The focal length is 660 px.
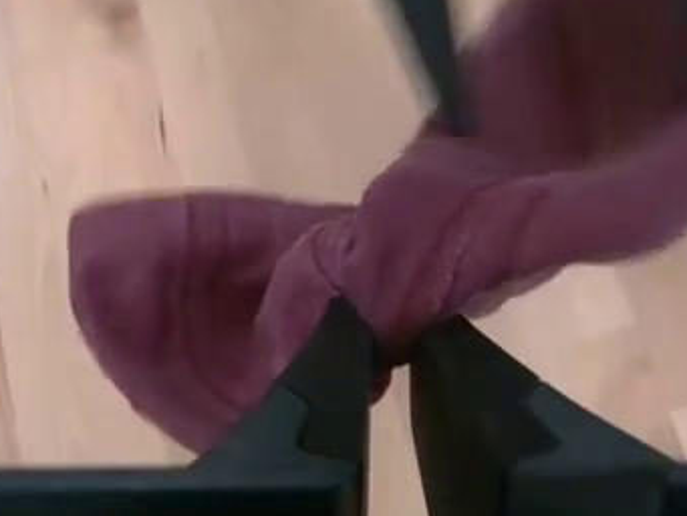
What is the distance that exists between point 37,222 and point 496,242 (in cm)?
39.9

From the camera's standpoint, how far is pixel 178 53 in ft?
1.40

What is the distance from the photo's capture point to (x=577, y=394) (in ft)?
1.21

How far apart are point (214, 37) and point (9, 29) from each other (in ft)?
0.51

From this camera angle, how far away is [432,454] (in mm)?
88

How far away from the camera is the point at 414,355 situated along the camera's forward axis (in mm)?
94

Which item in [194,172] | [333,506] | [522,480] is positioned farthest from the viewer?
[194,172]

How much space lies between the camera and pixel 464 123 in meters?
0.11

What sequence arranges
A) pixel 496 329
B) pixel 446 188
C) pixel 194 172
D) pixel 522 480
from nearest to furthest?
1. pixel 522 480
2. pixel 446 188
3. pixel 496 329
4. pixel 194 172

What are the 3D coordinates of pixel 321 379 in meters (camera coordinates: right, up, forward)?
(-0.003, -0.014, 0.074)

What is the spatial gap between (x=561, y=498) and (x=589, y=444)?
0.037 ft

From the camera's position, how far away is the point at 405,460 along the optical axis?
14.85 inches

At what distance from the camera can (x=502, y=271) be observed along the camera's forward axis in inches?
3.82

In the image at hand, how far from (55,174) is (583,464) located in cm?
43.3

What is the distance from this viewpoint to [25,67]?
44.2 cm

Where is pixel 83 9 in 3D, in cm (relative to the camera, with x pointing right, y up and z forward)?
(-18.1, 17.4, 44.1)

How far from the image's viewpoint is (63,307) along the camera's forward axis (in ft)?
1.37

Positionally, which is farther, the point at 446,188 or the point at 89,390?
the point at 89,390

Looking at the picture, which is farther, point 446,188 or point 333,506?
point 446,188

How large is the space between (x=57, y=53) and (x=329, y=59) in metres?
0.19

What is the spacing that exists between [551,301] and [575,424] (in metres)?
0.33

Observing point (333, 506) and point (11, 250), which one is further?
point (11, 250)

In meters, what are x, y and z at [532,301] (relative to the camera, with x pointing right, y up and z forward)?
(0.108, -0.024, 0.378)
